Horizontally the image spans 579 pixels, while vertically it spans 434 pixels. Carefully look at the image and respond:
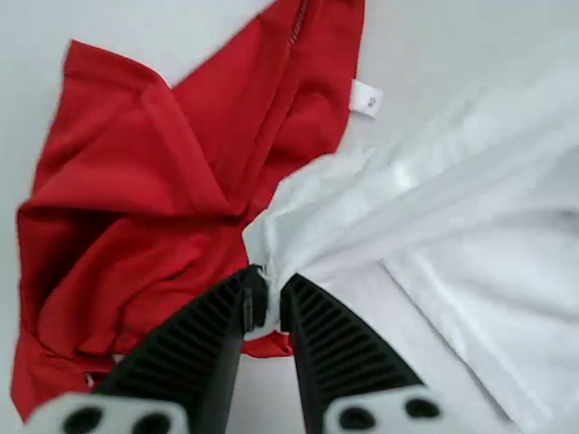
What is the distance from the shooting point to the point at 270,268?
5.42 inches

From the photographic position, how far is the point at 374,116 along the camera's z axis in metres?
0.213

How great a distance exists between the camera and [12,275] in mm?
283

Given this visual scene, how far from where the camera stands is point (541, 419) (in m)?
0.225

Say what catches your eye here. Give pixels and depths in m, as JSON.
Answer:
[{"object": "crumpled red shirt", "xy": [135, 200], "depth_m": 0.216}]

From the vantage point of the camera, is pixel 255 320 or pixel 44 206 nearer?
pixel 255 320

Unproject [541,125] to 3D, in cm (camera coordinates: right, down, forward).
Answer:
(11.2, -4.2, 18.3)

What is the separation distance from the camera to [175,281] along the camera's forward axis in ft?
0.777

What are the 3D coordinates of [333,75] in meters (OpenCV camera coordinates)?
(0.022, -0.072, 0.207)

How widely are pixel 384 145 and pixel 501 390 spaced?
0.493ft

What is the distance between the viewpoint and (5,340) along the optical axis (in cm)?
29.7

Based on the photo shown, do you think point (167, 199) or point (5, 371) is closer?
point (167, 199)

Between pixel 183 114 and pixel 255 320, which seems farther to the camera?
pixel 183 114

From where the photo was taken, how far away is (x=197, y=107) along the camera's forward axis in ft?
0.714

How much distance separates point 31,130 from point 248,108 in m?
0.147

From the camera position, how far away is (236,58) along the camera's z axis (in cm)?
21.1

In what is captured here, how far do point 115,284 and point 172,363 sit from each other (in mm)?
176
